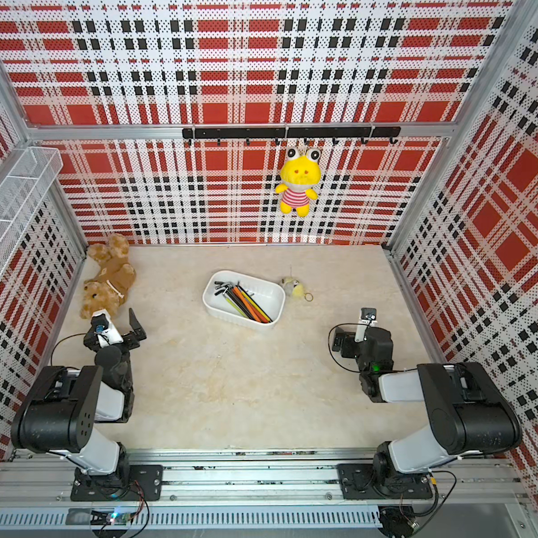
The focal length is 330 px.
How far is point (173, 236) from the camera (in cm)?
128.1
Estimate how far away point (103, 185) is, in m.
1.085
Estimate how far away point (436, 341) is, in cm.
104.2
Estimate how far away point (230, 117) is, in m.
0.904
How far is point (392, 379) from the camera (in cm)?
65.3
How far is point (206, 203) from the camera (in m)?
1.155
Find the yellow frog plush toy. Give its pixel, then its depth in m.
(300, 171), 0.930 m
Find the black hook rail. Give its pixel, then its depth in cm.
(276, 133), 90.4 cm
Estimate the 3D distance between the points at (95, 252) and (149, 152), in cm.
38.7
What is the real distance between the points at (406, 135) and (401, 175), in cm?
14.0
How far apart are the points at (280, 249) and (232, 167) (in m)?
0.382
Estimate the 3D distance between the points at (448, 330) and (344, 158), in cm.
61.2
